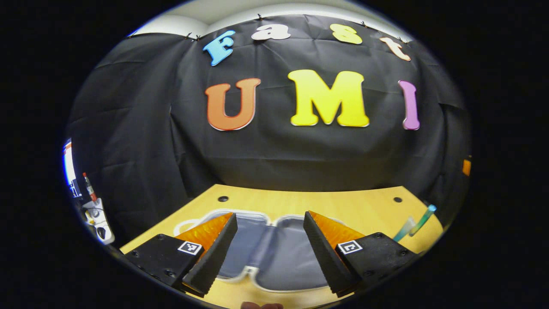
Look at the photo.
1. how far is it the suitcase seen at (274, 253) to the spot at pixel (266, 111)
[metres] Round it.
0.56
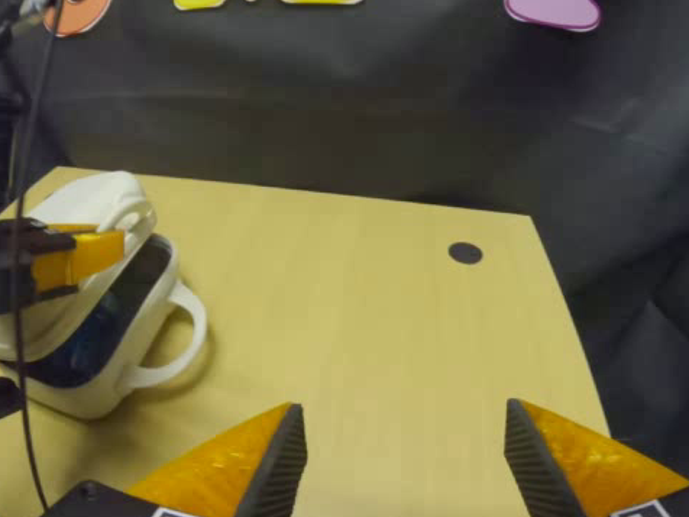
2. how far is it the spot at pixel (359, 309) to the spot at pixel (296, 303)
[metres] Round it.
0.09
